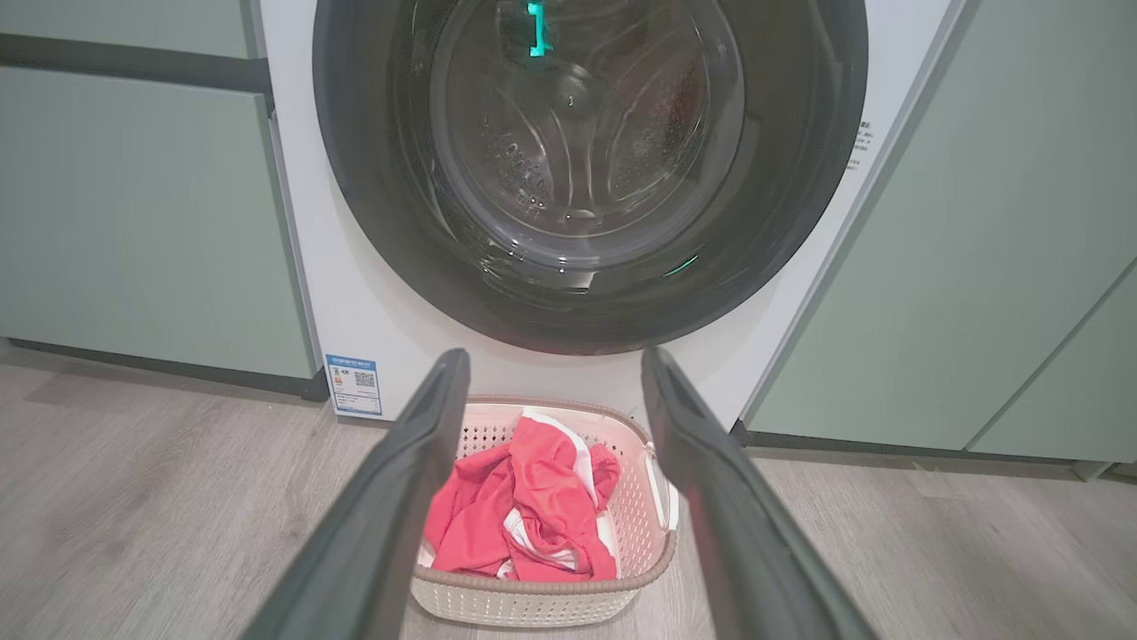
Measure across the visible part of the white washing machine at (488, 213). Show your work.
Physical size ≈ 63.2 cm
Endpoints: (291, 213), (854, 213)
Size in the image = 854 - 291 = 563 px
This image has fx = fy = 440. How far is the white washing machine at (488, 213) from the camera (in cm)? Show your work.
Distance = focal length * physical size / size in the image = 440 * 63.2 / 563 = 49.4 cm
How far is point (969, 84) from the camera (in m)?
0.409
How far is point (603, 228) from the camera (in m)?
0.515
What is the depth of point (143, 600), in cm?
45.6
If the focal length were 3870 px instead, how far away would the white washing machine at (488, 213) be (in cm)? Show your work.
Distance = focal length * physical size / size in the image = 3870 * 63.2 / 563 = 434.4 cm
